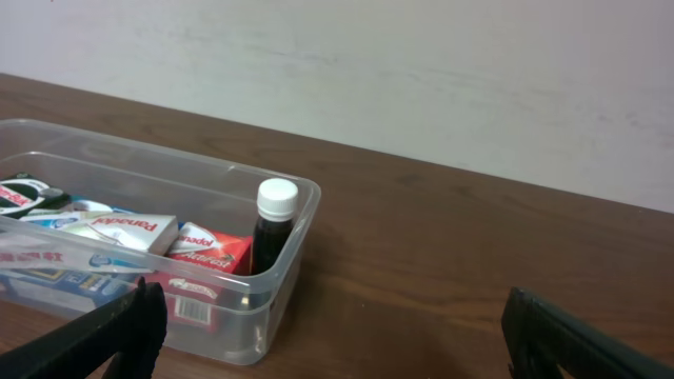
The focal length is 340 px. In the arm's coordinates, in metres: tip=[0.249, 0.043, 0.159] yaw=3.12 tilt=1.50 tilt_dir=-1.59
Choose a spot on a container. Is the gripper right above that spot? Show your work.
Container: at (145, 178)
Going straight down, the gripper lands: below the picture
Gap right in the picture ~ -0.185 m
Gap up in the picture ~ 0.236 m
Picture right, in the arm's axes = (cos(yaw), sin(yaw)) = (cos(3.12), sin(3.12)) = (-1.000, 0.022)
Picture up, in the arm's axes = (-sin(yaw), cos(yaw)) = (-0.022, -1.000)
Move = gap right * picture right + gap up * picture up = -0.185 * (-1.000, 0.022) + 0.236 * (-0.022, -1.000) = (0.180, -0.240) m
Target = tip + move = (0.249, 0.043) + (0.180, -0.240) = (0.429, -0.197) m
Length of the move = sqrt(0.180**2 + (-0.240)**2) = 0.300 m
Lined up (within 0.02 m)? 0.300 >= 0.02, so no
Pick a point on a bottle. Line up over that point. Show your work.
Bottle: at (277, 193)
Going straight down, the gripper lands: below the picture
Gap right in the picture ~ -0.039 m
Gap up in the picture ~ 0.151 m
Picture right, in the arm's axes = (cos(yaw), sin(yaw)) = (cos(3.12), sin(3.12)) = (-1.000, 0.022)
Picture up, in the arm's axes = (-sin(yaw), cos(yaw)) = (-0.022, -1.000)
Move = gap right * picture right + gap up * picture up = -0.039 * (-1.000, 0.022) + 0.151 * (-0.022, -1.000) = (0.036, -0.152) m
Target = tip + move = (0.249, 0.043) + (0.036, -0.152) = (0.285, -0.109) m
Length of the move = sqrt(0.036**2 + (-0.152)**2) = 0.156 m
Lined up before moving (within 0.02 m)? 0.156 >= 0.02, so no
